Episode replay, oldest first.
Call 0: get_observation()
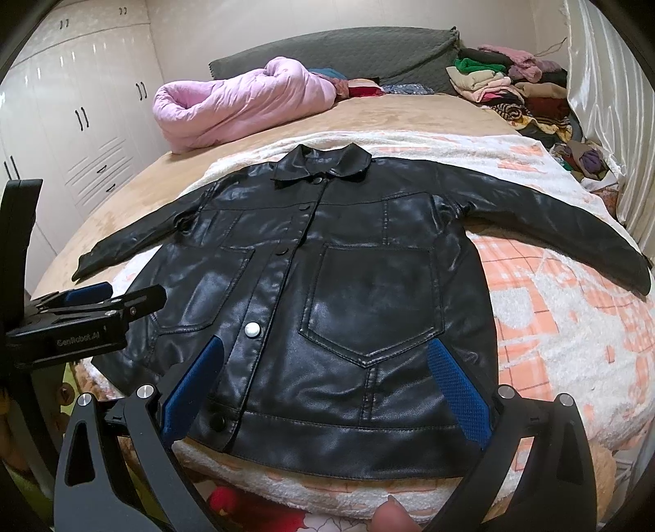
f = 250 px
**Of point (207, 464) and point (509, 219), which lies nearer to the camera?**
point (207, 464)

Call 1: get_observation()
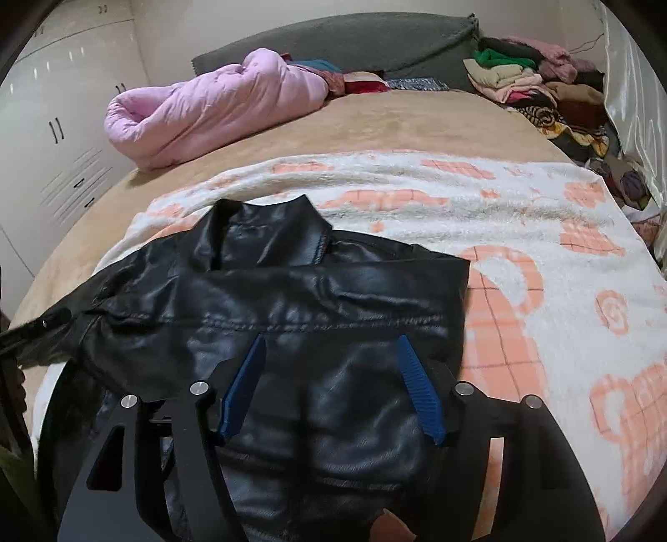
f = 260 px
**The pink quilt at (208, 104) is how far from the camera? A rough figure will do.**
63 cm

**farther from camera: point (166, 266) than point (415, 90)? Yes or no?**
no

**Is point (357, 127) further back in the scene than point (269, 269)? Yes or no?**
yes

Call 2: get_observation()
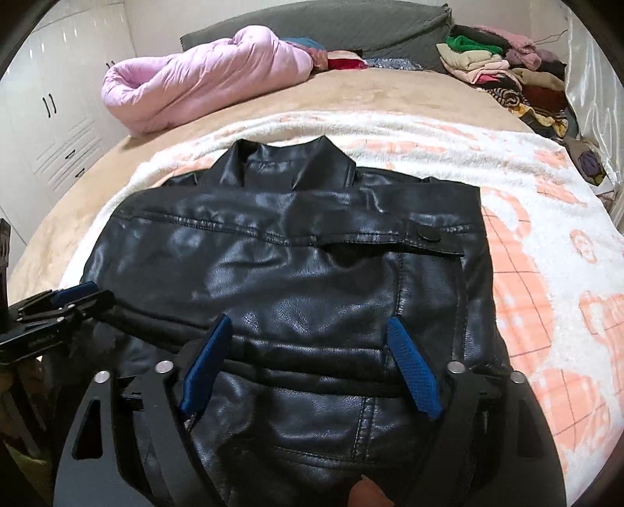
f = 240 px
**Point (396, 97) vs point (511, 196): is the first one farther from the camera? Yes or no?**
yes

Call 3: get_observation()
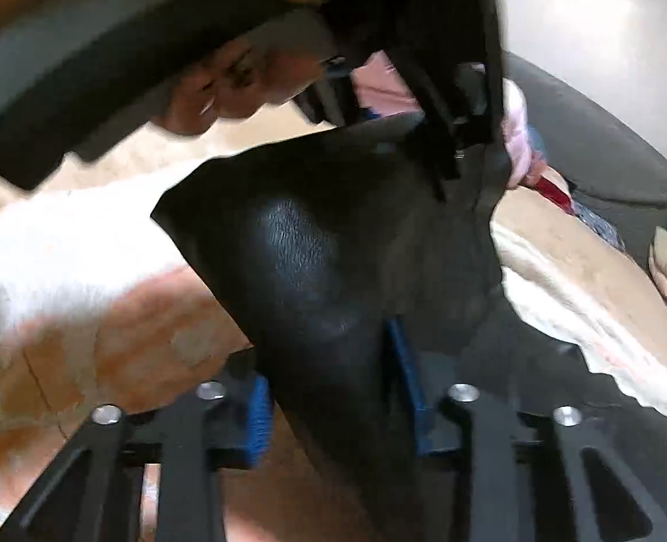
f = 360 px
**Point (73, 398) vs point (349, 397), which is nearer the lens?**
point (349, 397)

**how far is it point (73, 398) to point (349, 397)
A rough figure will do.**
14 cm

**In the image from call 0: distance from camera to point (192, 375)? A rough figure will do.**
8 cm

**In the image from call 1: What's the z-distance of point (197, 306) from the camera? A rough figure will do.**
21 cm

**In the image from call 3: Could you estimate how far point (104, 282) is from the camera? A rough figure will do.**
21 cm

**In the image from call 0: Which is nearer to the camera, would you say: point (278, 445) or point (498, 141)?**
point (278, 445)

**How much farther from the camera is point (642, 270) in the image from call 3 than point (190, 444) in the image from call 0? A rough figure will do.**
113 cm

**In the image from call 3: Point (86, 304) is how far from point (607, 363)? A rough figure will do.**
59 cm

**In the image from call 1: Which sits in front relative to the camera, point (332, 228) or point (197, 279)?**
point (197, 279)

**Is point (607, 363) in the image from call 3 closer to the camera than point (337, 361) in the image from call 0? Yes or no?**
no

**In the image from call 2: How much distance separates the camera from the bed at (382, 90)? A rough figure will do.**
65 cm

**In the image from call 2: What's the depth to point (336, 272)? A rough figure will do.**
16 cm

